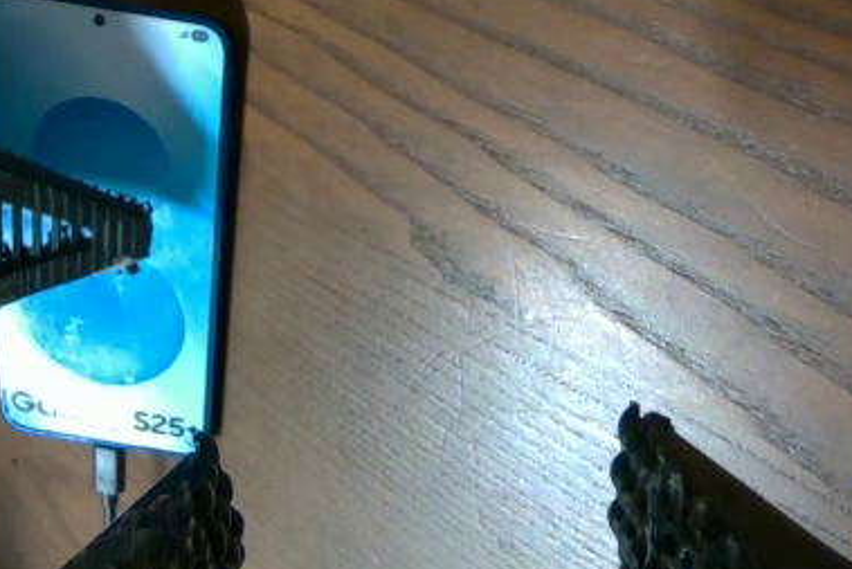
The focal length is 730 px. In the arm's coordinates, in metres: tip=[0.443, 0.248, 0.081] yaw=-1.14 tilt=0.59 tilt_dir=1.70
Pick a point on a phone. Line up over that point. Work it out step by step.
Phone: pixel (109, 88)
Going straight down, the gripper lands at: (611, 302)
Gap right in the image ≈ -0.141 m
Gap up in the image ≈ 0.043 m
Image right, in the arm's axes = (cos(yaw), sin(yaw)) = (cos(-1.14), sin(-1.14)) = (0.418, -0.909)
Image up, in the arm's axes = (-sin(yaw), cos(yaw)) = (0.909, 0.418)
Move = gap right × image right + gap up × image up = -0.141 × (0.418, -0.909) + 0.043 × (0.909, 0.418) = (-0.020, 0.146) m
New position = tip + move = (0.443, 0.248) + (-0.020, 0.146) = (0.423, 0.394) m
Length of the move = √((-0.020)² + 0.146²) = 0.147 m
Lined up before moving (within 0.02 m)? 0.147 ≥ 0.02, so no
